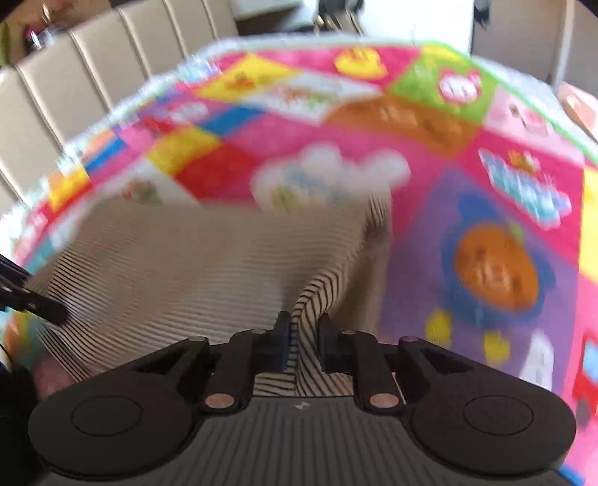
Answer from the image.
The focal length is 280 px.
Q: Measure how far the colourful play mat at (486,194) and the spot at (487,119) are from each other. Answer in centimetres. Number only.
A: 23.5
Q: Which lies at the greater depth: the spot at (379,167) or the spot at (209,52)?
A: spot at (209,52)
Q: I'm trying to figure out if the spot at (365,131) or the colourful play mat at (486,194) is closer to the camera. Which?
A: colourful play mat at (486,194)
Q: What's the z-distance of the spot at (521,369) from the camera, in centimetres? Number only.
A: 14.8
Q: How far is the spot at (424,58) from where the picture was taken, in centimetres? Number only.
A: 46.0
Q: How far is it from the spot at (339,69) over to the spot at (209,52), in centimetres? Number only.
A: 57.2
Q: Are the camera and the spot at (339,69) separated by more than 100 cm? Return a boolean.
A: false
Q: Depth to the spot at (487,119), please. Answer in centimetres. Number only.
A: 35.3
